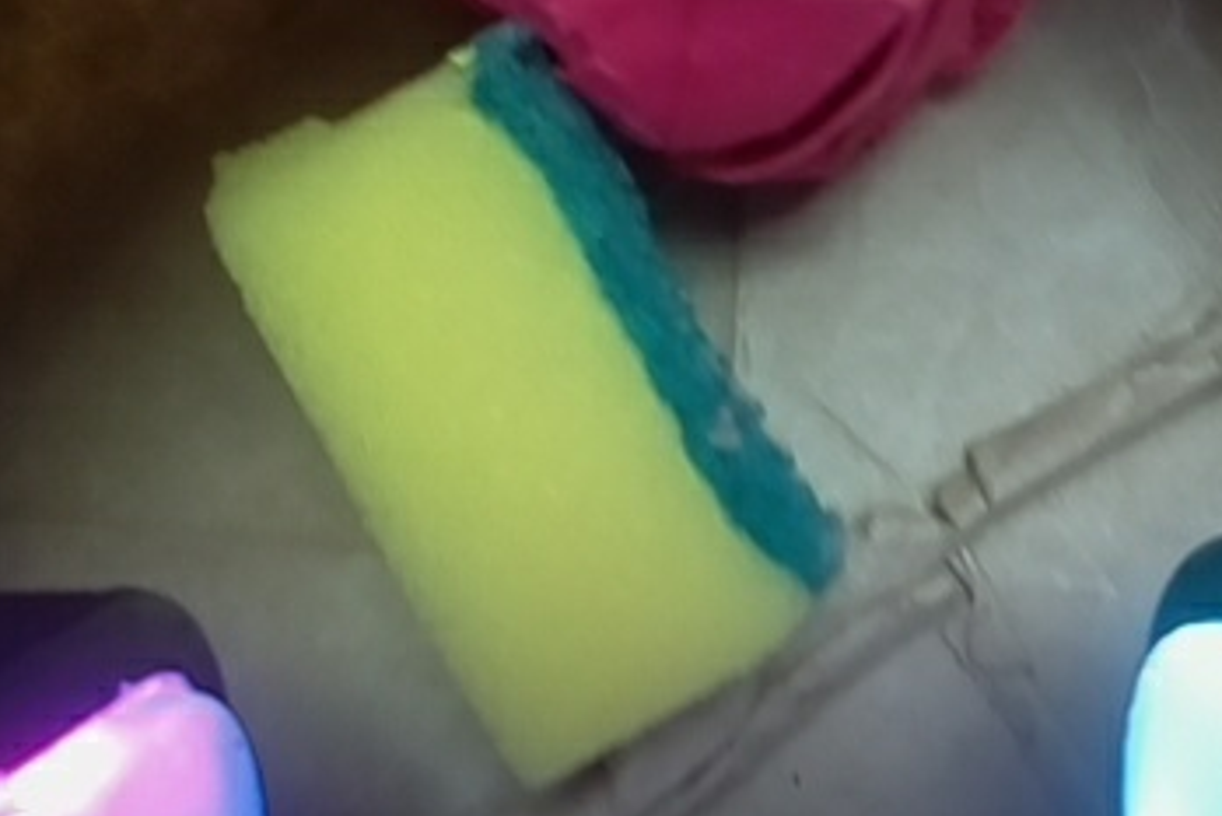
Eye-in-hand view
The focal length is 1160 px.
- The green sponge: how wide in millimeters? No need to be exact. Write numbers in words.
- Twenty-eight millimetres.
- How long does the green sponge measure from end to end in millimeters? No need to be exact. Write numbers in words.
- Forty-eight millimetres.
